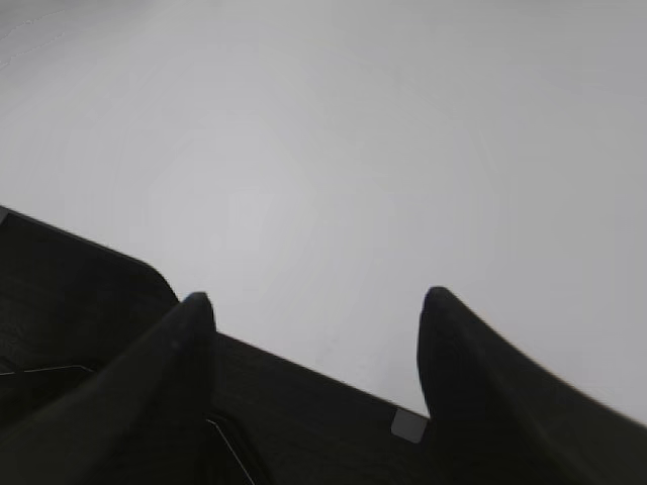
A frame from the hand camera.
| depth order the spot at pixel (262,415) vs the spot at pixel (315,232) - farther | the spot at pixel (262,415) |
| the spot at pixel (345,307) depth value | 0.32 metres |
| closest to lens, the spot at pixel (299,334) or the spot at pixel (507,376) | the spot at pixel (507,376) |
